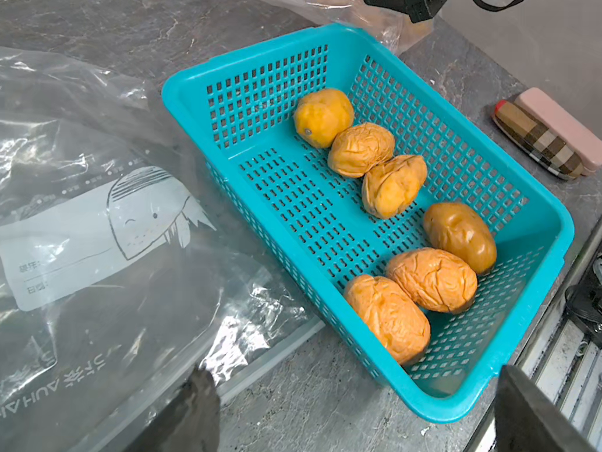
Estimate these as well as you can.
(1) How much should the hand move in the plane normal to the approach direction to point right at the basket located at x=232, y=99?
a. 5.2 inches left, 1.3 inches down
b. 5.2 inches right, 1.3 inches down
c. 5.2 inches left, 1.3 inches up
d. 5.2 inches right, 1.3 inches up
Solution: a
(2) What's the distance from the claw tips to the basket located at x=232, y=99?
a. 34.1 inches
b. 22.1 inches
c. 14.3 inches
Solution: c
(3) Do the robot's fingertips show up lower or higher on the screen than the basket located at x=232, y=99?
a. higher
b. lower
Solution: b
